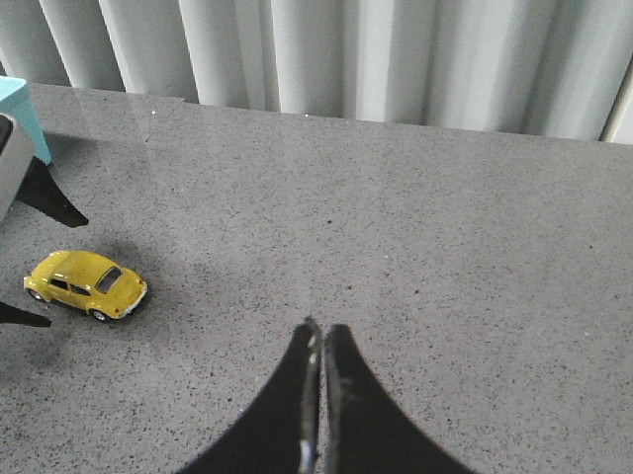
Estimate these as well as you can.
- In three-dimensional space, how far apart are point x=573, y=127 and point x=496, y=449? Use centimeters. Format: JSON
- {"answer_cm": 44}
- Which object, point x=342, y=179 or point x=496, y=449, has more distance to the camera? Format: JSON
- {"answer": "point x=342, y=179"}
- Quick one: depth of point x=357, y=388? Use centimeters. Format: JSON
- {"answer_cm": 8}
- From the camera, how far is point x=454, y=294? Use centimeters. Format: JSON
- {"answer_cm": 43}
